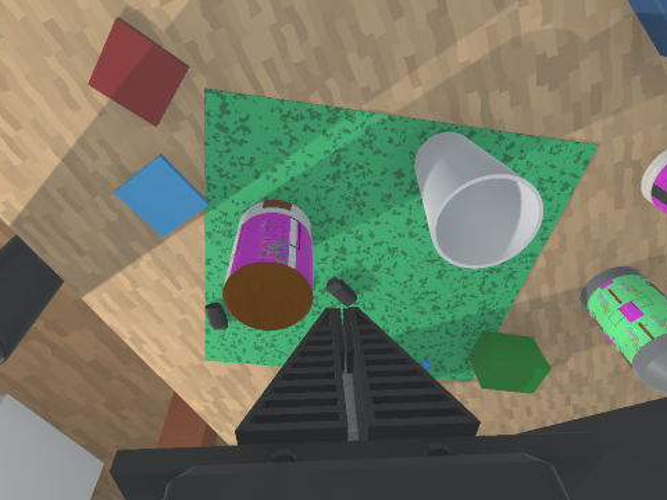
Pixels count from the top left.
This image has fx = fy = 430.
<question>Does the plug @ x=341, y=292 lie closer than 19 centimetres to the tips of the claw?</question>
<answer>no</answer>
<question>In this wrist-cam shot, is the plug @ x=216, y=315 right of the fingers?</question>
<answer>no</answer>
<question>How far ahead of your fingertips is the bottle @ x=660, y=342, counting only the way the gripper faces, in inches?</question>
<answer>around 6.3 inches</answer>
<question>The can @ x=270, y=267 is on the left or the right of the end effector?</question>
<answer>left</answer>
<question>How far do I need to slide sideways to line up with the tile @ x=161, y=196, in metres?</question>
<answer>0.148 metres to the left</answer>
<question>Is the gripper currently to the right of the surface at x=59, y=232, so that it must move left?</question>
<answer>yes</answer>
